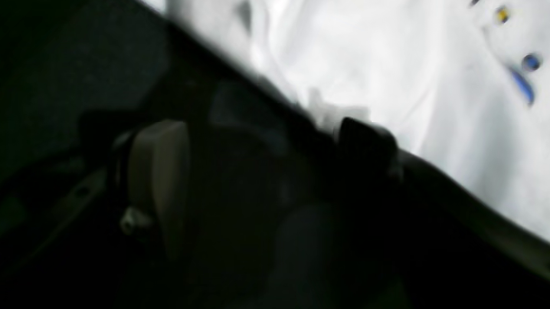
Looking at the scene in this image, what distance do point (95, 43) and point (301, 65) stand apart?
0.086m

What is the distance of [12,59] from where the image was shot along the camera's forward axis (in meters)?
0.113

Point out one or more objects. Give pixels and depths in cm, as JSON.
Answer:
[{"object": "t-shirt", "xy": [383, 40], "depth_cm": 16.4}]

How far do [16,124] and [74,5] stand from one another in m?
0.050

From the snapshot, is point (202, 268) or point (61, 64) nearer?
point (61, 64)

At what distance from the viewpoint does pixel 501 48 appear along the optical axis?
208 mm

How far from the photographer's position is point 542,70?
217 mm

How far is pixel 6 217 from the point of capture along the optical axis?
124 millimetres

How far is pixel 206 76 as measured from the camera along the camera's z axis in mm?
146

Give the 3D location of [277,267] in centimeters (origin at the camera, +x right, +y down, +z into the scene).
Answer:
(0.1, 6.6, 19.1)

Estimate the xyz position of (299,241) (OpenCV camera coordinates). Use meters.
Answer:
(0.014, 0.051, 0.194)

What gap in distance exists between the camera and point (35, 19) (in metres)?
0.113

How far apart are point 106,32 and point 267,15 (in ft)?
0.218

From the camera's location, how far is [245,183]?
168 millimetres

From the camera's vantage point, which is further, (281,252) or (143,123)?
(281,252)

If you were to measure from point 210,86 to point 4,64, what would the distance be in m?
0.078

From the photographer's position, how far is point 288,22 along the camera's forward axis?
145 mm
